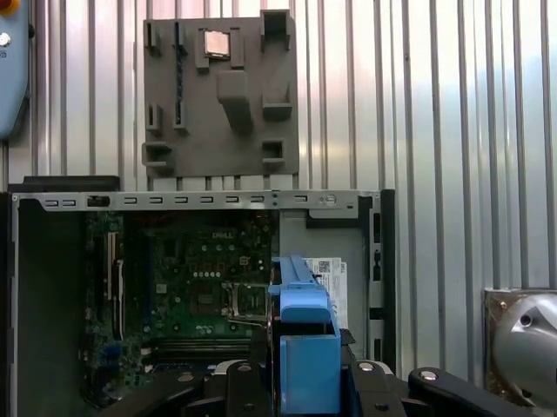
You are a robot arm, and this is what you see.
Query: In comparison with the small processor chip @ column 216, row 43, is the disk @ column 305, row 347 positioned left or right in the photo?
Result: right
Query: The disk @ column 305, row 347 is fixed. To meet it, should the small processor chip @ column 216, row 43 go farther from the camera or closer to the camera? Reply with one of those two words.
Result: closer
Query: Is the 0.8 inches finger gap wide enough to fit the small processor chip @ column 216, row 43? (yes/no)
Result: no
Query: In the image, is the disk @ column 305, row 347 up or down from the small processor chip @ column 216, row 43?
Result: down
